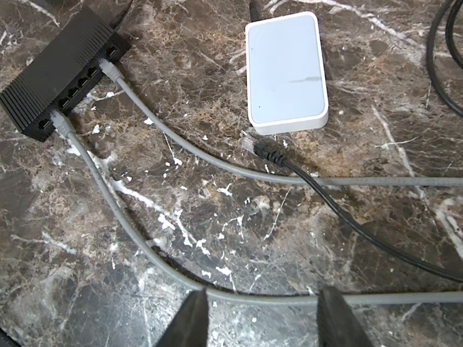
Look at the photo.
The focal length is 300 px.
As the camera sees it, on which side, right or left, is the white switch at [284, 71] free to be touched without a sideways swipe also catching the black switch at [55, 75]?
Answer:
right
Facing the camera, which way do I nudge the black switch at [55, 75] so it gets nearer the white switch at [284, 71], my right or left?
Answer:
left
